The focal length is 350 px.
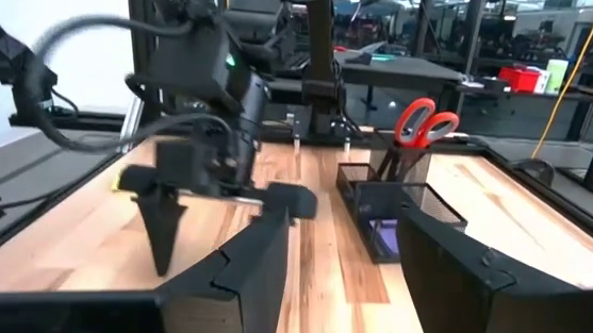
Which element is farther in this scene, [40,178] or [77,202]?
[40,178]

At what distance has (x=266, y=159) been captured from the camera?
65.4cm

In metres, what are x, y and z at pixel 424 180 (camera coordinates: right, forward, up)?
(0.180, 0.475, -0.019)

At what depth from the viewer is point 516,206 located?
533 mm

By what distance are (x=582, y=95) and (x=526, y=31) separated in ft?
4.581

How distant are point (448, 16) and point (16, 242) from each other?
4082mm

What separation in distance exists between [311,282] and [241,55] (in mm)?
232

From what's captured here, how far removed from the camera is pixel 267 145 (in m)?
0.730

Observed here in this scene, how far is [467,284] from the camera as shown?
0.210 ft

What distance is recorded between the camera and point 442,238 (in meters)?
0.077

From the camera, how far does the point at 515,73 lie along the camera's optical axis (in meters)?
2.342

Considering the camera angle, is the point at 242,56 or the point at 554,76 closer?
the point at 242,56

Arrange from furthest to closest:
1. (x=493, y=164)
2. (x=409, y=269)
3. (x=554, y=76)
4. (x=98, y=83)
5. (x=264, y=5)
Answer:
(x=554, y=76) → (x=98, y=83) → (x=493, y=164) → (x=264, y=5) → (x=409, y=269)

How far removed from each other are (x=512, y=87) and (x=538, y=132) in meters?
1.556

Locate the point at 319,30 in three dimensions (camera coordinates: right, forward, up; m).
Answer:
(0.040, 0.571, 0.228)

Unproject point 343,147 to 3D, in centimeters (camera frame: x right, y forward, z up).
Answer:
(10.2, 74.1, 4.2)

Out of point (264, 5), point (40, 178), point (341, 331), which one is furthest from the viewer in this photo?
point (40, 178)

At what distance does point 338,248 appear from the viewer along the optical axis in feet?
1.342

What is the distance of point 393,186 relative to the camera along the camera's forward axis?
18.05 inches

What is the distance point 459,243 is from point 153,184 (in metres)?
0.289

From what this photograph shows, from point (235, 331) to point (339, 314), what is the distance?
28.3 cm

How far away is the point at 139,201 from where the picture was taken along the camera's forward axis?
31.2cm

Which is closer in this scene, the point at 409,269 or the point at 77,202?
the point at 409,269
